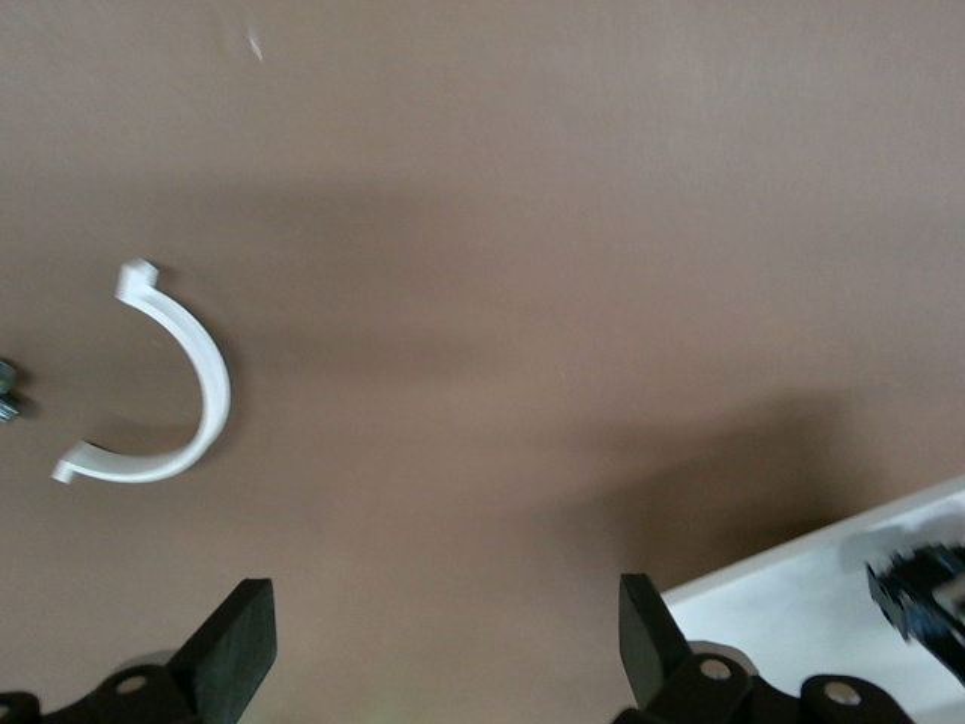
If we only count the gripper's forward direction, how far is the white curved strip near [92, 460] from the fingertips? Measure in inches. 11.5 inches
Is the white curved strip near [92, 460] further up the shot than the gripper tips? yes
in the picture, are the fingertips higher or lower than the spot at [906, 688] higher
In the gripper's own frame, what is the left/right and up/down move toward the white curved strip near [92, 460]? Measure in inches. left by 11.9 inches; down by 1.4 inches
